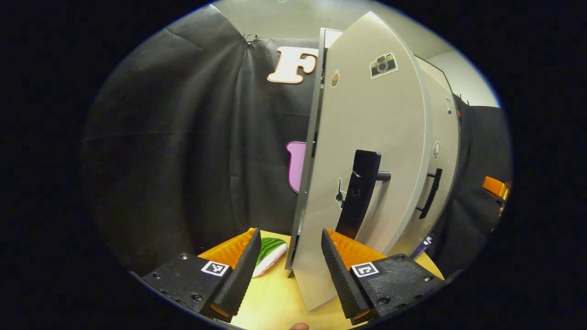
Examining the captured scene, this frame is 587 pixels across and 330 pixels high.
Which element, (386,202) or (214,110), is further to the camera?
(214,110)

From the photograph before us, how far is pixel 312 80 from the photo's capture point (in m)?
0.57

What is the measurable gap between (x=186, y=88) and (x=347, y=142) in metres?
0.52

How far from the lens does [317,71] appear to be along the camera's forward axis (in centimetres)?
27.5

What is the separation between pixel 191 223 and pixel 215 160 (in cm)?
29.9

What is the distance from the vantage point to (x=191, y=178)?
1.376 ft

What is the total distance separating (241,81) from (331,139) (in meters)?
0.63

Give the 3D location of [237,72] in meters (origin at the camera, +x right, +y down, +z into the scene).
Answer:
(-0.279, -0.538, 0.552)

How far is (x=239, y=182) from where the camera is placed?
0.67 m

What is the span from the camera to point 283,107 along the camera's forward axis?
1.998 feet

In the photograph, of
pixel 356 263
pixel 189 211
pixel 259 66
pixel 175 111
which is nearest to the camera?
pixel 356 263

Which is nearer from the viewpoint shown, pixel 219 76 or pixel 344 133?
pixel 344 133

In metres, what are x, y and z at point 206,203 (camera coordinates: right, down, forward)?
(-0.339, 0.163, 0.486)

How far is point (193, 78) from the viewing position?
33.3cm

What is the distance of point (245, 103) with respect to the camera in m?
0.61

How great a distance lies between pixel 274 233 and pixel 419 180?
82.1 centimetres

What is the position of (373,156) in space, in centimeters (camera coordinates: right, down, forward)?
(6.4, -0.9, 10.4)

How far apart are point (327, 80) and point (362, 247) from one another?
333 mm

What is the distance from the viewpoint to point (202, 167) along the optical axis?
0.46 metres

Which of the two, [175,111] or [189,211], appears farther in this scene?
[189,211]

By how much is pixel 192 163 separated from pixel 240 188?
0.993 feet

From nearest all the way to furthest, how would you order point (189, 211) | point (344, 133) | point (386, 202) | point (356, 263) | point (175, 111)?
point (356, 263) → point (386, 202) → point (344, 133) → point (175, 111) → point (189, 211)

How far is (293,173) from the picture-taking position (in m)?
0.67
